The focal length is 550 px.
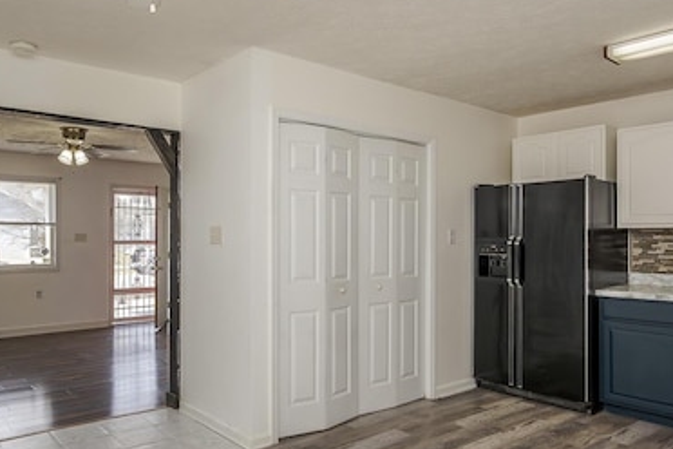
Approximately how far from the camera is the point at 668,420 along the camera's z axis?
391 centimetres

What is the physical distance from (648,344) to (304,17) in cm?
315

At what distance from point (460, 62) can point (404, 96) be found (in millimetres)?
632

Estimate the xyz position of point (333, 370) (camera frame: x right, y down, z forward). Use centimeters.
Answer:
(-3, 99, 371)

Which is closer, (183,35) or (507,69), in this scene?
(183,35)

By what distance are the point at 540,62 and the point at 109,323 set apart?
6.30 metres

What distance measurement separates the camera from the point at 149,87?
386 cm

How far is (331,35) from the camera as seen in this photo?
3.17 metres

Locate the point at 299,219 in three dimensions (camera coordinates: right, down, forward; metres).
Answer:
(-0.25, -0.03, 3.53)

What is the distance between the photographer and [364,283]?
399 cm

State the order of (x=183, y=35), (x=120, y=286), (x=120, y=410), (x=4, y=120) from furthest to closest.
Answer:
(x=120, y=286)
(x=4, y=120)
(x=120, y=410)
(x=183, y=35)

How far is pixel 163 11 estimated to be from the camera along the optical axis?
2739 millimetres

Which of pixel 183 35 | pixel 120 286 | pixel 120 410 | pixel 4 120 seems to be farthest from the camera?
pixel 120 286

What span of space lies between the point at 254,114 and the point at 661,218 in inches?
119

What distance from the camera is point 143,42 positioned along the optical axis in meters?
3.15

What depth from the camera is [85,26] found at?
288cm

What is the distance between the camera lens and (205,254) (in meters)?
3.74

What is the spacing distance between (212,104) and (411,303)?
2.12m

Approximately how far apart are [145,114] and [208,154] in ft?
1.93

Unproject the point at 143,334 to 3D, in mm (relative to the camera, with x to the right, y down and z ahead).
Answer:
(-2543, 1438, 6964)

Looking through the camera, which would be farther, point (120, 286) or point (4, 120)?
point (120, 286)

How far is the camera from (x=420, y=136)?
14.3 ft
